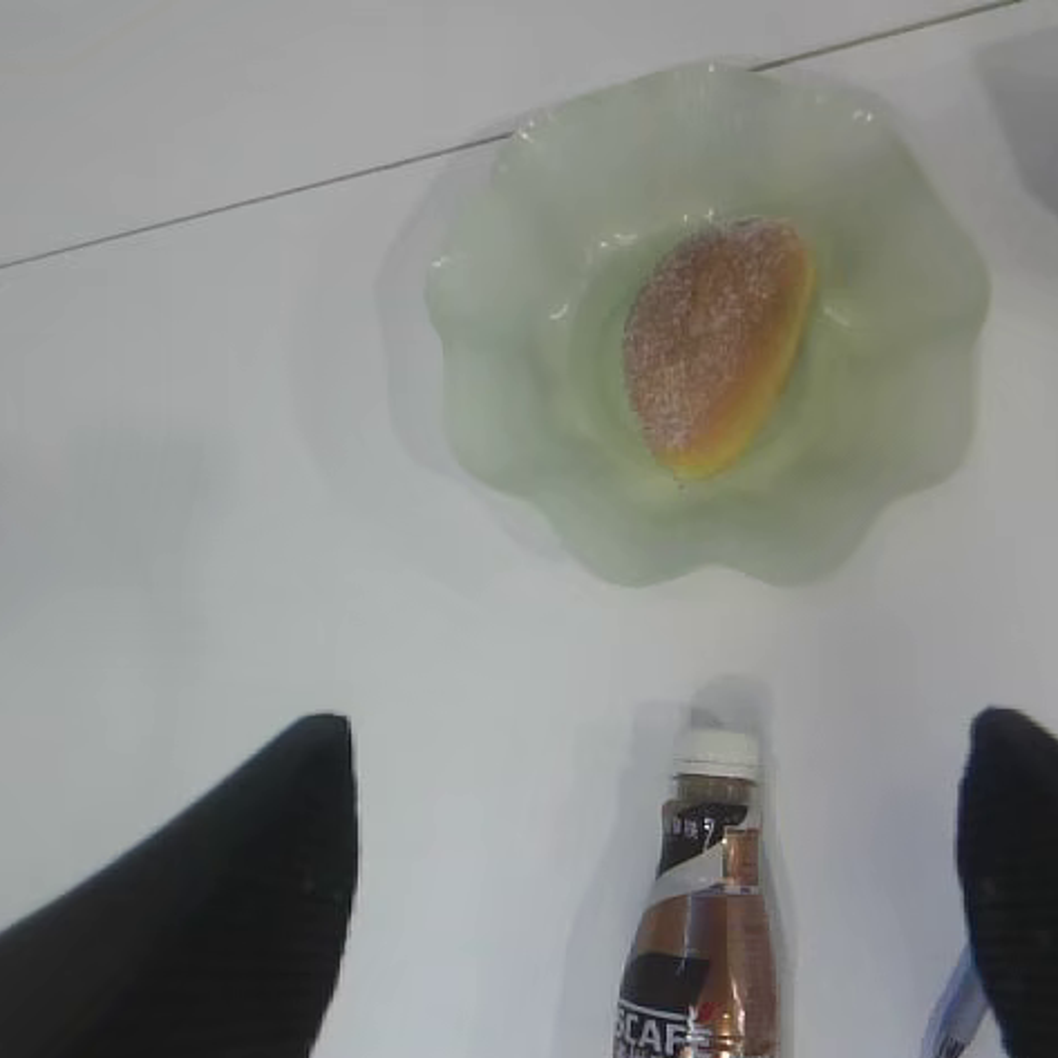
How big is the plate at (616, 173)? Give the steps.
Actual size ≈ 21.4 cm
Edges: (435, 328), (981, 321)
Size in pixels = sqrt((981 - 435)^2 + (328 - 321)^2) = 546 px
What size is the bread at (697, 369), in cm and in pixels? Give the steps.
Actual size ≈ 10.4 cm
Edges: (661, 462), (758, 219)
Size in pixels = sqrt((758 - 661)^2 + (462 - 219)^2) = 262 px
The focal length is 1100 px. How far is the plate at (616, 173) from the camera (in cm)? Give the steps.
Depth = focal length * actual size / size in pixels = 1100 * 21.4 / 546 = 43.1 cm
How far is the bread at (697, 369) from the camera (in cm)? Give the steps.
Depth = focal length * actual size / size in pixels = 1100 * 10.4 / 262 = 43.7 cm
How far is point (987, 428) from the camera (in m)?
0.473
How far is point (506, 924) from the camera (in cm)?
43.1
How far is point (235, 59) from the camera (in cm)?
51.9
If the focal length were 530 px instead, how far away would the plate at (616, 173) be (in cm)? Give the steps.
Depth = focal length * actual size / size in pixels = 530 * 21.4 / 546 = 20.8 cm
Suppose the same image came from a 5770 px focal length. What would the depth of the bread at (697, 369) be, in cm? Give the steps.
Depth = focal length * actual size / size in pixels = 5770 * 10.4 / 262 = 229.0 cm
